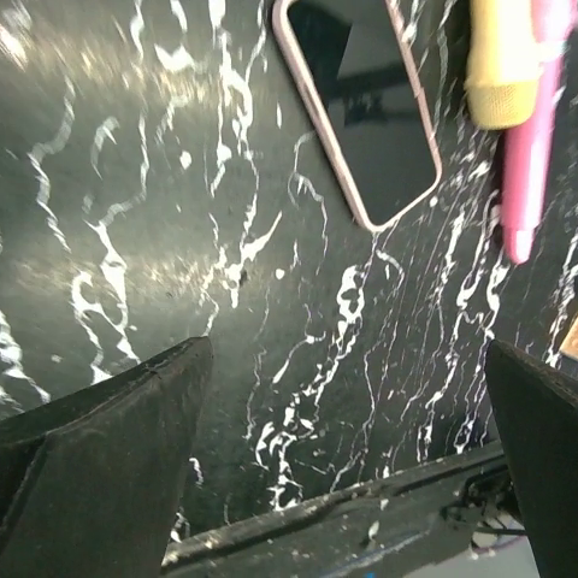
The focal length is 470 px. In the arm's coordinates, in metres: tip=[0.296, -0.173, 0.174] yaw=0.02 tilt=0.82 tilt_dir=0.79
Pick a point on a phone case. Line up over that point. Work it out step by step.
Phone case: pixel (299, 69)
Spot straight below the gripper: (183, 252)
Gap right in the picture ≈ 0.067 m
Gap up in the picture ≈ 0.097 m
Picture right, in the arm's axes = (cos(yaw), sin(yaw)) = (cos(0.02), sin(0.02)) = (1.000, 0.020)
Picture up, in the arm's axes = (-sin(yaw), cos(yaw)) = (-0.020, 1.000)
Move = gap right · picture right + gap up · picture up = 0.067 · (1.000, 0.020) + 0.097 · (-0.020, 1.000) = (0.065, 0.098) m
Goal = tip + move = (0.296, -0.173) + (0.065, 0.098) = (0.361, -0.075) m
Length of the move = √(0.065² + 0.098²) = 0.118 m
Already lined up (within 0.02 m)? 0.118 ≥ 0.02, so no
